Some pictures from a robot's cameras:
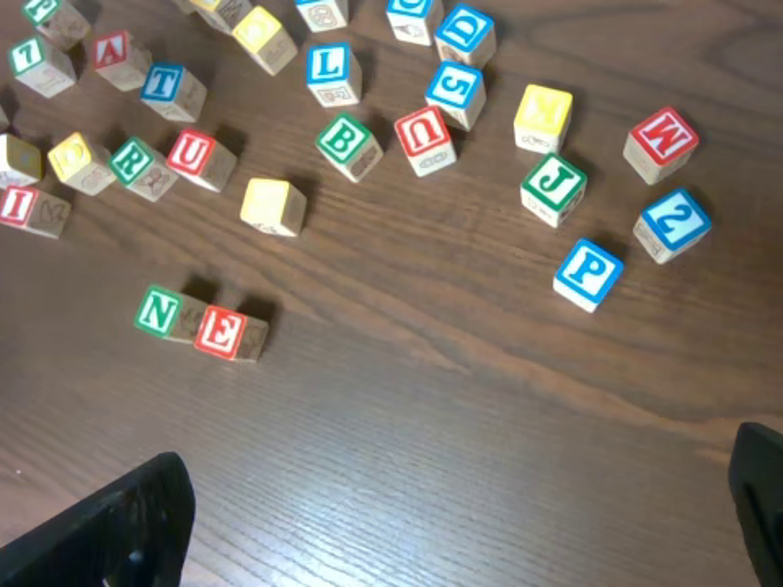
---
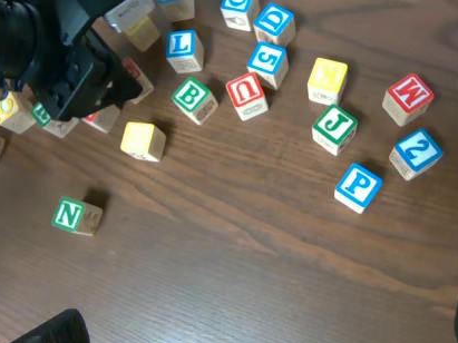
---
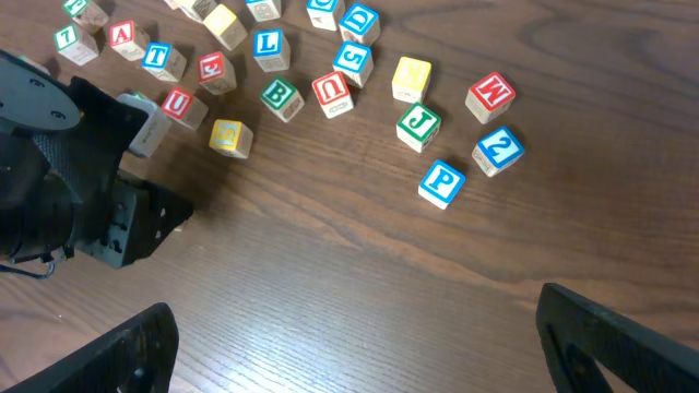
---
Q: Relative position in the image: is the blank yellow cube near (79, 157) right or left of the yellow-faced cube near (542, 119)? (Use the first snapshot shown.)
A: left
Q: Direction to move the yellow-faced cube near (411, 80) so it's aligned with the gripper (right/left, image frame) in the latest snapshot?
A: left
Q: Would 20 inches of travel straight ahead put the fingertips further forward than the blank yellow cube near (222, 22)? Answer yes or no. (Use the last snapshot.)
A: yes
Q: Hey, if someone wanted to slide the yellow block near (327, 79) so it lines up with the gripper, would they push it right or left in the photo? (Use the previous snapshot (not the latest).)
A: left
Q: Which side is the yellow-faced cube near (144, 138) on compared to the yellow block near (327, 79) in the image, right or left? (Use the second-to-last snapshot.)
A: left
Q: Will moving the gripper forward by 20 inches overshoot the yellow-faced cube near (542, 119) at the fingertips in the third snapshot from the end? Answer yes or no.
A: yes
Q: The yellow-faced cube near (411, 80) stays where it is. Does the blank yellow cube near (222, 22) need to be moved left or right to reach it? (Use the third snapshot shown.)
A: right
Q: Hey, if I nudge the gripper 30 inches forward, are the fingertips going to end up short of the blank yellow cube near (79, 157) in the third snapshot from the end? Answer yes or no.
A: no
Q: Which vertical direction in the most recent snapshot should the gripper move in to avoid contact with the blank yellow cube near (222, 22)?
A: down
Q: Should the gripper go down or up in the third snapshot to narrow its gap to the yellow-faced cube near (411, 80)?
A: up
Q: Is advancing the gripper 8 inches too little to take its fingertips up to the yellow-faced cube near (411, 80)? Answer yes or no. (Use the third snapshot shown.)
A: yes
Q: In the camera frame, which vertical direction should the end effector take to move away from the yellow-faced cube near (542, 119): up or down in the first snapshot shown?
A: down
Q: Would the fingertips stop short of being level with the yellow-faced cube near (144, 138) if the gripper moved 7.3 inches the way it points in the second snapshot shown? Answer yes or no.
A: yes
